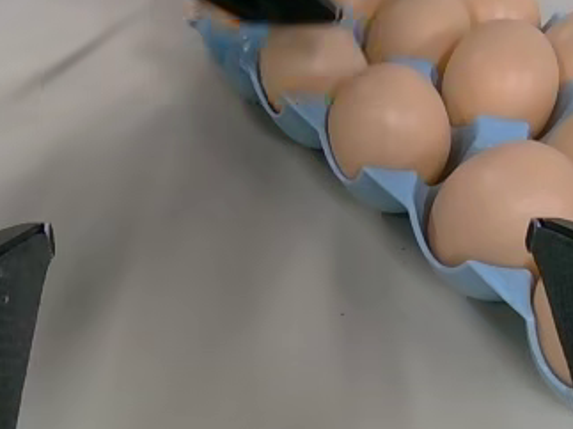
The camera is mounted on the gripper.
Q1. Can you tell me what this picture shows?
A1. It shows brown eggs in a light blue tray on a plain grayish surface, with dark gripper fingers at the edges.

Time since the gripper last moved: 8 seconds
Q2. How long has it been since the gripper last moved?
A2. It has been 8 seconds since the gripper last moved.

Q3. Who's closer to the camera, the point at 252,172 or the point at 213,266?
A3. point at 213,266

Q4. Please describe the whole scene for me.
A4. A light blue tray filled with brown eggs runs along the upper right side of a plain grayish surface. Dark gripper fingers reach in from the left and right edges, and a blurry dark object appears at the top. Much of the surface on the left and at the bottom is empty.

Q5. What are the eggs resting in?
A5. The eggs are resting in a light blue tray.

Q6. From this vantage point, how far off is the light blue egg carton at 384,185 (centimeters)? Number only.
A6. 22.6

